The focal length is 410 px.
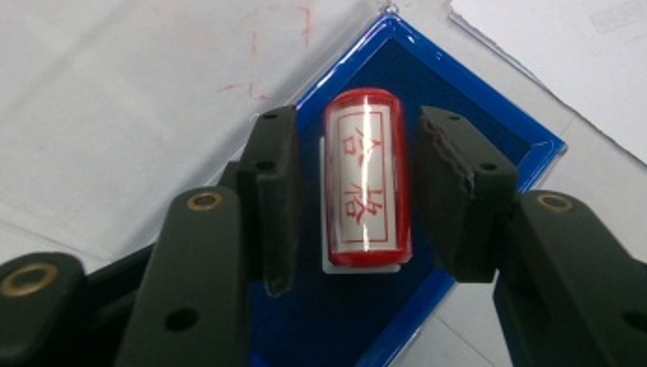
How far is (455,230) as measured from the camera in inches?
3.34

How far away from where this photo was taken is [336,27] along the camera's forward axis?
173 millimetres

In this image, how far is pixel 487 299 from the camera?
0.482ft

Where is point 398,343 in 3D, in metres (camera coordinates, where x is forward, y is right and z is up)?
(0.130, 0.024, -0.052)

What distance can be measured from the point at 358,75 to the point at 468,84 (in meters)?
0.041

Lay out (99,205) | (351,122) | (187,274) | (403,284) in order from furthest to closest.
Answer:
1. (99,205)
2. (403,284)
3. (351,122)
4. (187,274)

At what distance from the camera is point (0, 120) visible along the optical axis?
16.6 cm

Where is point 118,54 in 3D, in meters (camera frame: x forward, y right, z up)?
(0.172, -0.087, 0.055)

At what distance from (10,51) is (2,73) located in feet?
0.035

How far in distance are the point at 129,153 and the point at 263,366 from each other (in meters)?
0.097

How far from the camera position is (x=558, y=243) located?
0.066 m

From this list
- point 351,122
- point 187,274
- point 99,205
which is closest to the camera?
point 187,274

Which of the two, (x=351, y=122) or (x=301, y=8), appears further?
(x=301, y=8)

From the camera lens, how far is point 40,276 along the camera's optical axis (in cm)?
6.0

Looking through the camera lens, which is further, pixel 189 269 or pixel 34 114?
pixel 34 114

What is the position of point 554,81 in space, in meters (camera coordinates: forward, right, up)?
(0.163, 0.095, 0.042)

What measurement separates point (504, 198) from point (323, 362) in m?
0.083

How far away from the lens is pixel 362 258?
101 mm

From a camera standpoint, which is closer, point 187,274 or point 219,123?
point 187,274

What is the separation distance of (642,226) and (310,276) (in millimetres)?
128

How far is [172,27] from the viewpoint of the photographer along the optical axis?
174 millimetres

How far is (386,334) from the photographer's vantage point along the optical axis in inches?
5.17
